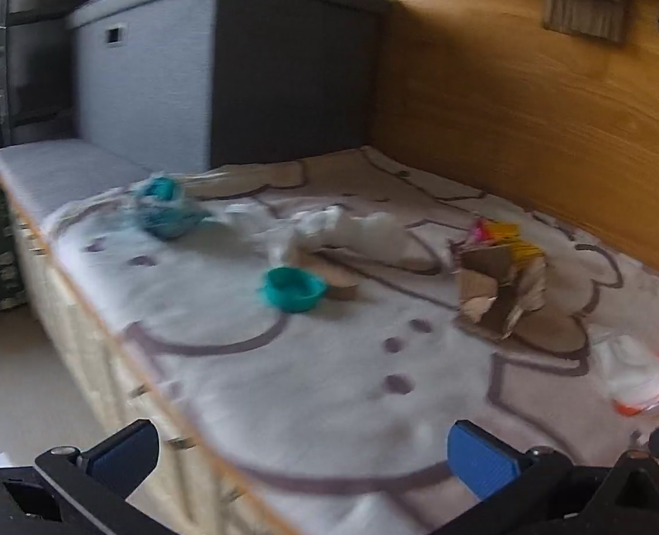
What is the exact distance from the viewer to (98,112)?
84.8 cm

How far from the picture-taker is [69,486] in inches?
2.67

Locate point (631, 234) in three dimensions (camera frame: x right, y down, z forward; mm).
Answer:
(456, -65, 551)

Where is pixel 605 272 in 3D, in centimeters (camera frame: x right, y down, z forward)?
(38.1, -0.4, 52.1)

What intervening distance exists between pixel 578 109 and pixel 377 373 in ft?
1.769

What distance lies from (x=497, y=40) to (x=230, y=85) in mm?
426

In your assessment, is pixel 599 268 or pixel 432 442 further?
pixel 599 268

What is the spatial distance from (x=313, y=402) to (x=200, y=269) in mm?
189

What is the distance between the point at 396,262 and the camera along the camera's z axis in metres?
0.450

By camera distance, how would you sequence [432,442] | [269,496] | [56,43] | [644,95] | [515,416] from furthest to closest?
[56,43]
[644,95]
[515,416]
[432,442]
[269,496]

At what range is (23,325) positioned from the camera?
1.088 metres

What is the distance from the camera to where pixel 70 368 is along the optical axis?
2.847 ft

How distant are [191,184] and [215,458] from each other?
412mm

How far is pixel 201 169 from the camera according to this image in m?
0.607

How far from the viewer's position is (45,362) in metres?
0.967

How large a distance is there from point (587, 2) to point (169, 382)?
0.695 meters

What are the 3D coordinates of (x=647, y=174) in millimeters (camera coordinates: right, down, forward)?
(465, -152, 510)

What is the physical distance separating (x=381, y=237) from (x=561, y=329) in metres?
0.201

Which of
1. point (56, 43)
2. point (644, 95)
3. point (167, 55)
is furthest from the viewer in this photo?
point (56, 43)

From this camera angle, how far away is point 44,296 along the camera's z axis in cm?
85.0

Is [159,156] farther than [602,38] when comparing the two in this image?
Yes

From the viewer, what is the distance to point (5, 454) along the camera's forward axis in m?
0.697
